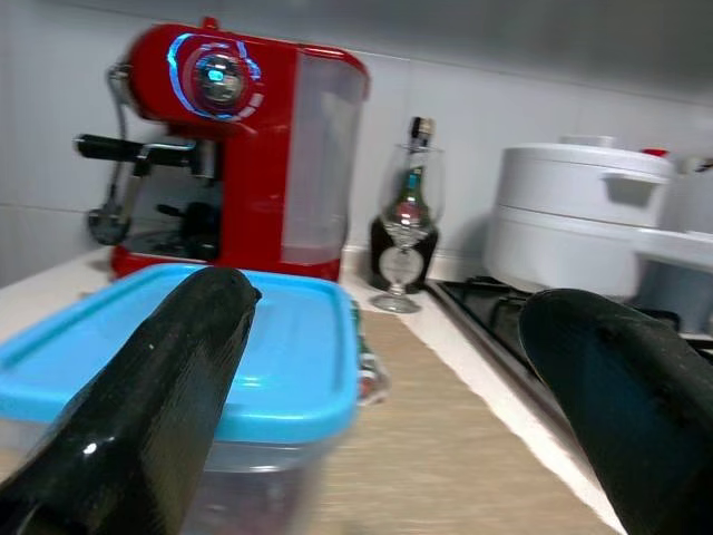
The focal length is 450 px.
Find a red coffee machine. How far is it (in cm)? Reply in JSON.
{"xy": [265, 110], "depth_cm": 45.0}
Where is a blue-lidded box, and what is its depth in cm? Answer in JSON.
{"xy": [291, 406], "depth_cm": 14.2}
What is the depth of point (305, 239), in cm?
48.9
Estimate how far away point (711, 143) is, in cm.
78.6
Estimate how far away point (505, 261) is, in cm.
54.0
